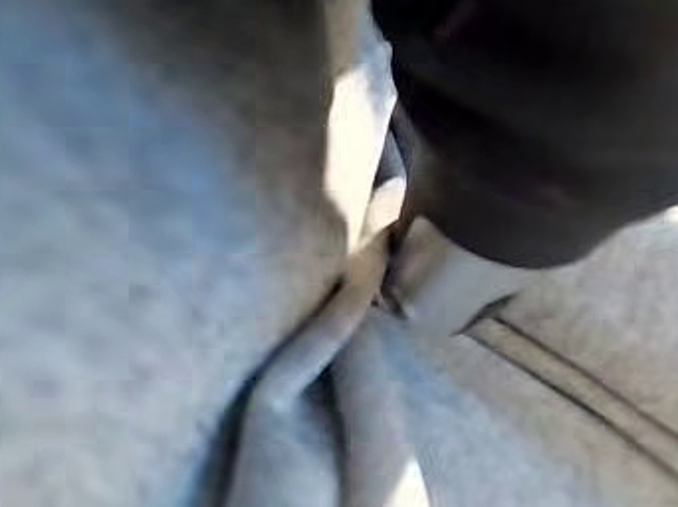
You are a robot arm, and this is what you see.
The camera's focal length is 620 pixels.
which one closer to camera, the spot at pixel (302, 204) or the spot at pixel (607, 436)?
A. the spot at pixel (607, 436)
B. the spot at pixel (302, 204)
B

How far away from the viewer does the spot at pixel (165, 244) sit?
A. 123 mm
B. 61 mm
B

Tell me the distance between the camera and the spot at pixel (52, 191).
A. 24 mm
B. 53 mm
C. 36 mm
D. 17 mm
B

ok so the spot at pixel (159, 161) and the spot at pixel (665, 470), which one is further away from the camera in this shot
A. the spot at pixel (665, 470)
B. the spot at pixel (159, 161)
A

distance from camera to the spot at pixel (486, 125)?
A. 73 mm
B. 35 mm
A

The spot at pixel (665, 470) from the spot at pixel (302, 204), distance?
A. 70 mm
B. 38 mm
A

